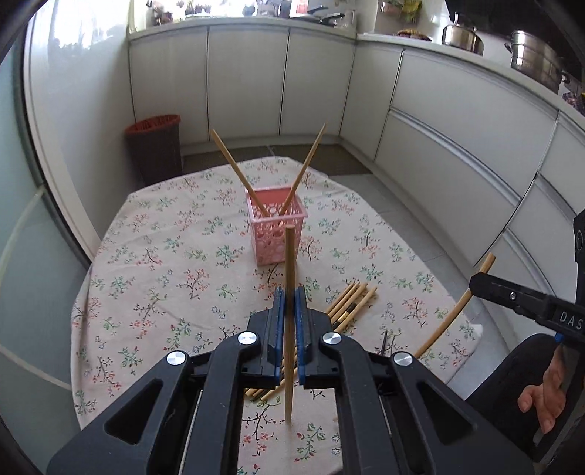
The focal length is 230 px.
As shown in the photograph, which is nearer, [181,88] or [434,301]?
[434,301]

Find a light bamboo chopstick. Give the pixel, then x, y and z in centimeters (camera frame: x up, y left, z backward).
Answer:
(290,263), at (-1.5, 0.1, -13.1)

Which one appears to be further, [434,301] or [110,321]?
[434,301]

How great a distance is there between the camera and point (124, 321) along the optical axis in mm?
253

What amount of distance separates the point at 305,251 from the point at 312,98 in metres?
1.090

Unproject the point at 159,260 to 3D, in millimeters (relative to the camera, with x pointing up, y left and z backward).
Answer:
(-38, 227, -343)

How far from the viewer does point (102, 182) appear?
1.832ft

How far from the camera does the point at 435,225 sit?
2.729ft

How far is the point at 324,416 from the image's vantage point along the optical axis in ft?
0.680

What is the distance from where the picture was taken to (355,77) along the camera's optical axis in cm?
102.5

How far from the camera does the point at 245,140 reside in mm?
1197

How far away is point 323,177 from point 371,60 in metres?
0.893

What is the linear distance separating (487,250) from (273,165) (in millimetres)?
761

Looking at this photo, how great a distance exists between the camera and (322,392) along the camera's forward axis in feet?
0.758

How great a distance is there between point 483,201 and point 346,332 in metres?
0.684

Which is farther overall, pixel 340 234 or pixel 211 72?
pixel 211 72

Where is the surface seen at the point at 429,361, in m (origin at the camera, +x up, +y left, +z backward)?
(-0.185, -0.205, -0.258)

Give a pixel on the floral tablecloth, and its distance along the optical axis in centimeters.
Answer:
(162,263), 34.0 centimeters

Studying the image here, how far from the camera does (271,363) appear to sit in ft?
0.230

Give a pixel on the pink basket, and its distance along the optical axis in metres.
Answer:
[277, 237], 0.323 metres
